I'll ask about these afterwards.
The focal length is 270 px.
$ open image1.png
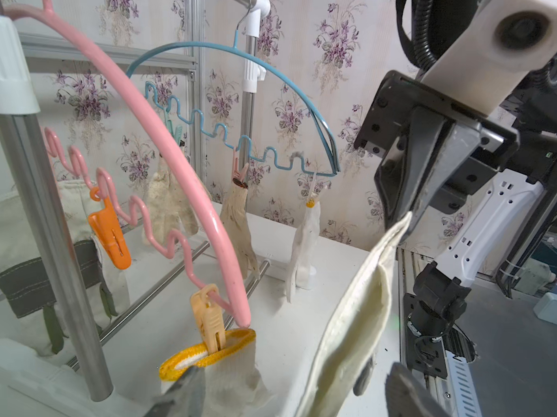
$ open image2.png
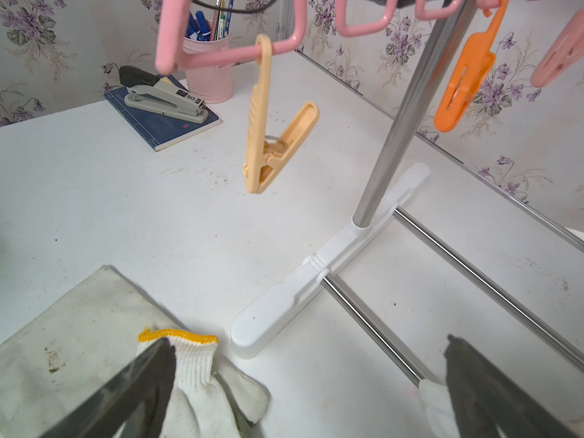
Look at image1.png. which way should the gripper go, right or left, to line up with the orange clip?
left
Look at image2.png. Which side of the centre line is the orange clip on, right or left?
right
